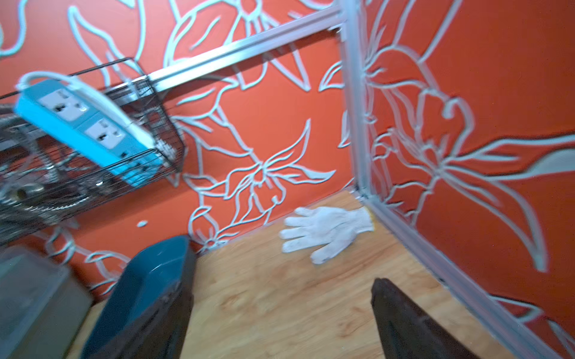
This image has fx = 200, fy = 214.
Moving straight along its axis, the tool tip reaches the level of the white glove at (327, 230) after 30 cm.
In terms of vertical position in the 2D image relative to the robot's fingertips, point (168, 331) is further down.
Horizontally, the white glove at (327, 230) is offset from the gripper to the right.
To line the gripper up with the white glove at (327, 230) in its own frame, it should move 10 cm right and 23 cm down.
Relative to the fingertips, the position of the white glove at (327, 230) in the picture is higher.
